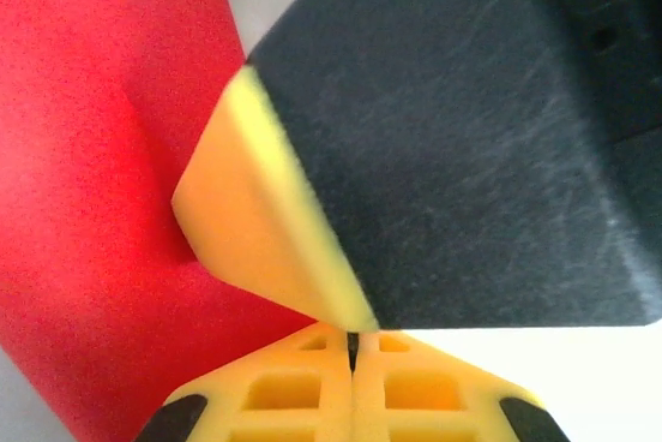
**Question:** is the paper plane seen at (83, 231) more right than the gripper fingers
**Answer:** No

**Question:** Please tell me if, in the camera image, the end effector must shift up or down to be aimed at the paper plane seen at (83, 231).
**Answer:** Camera frame says up.

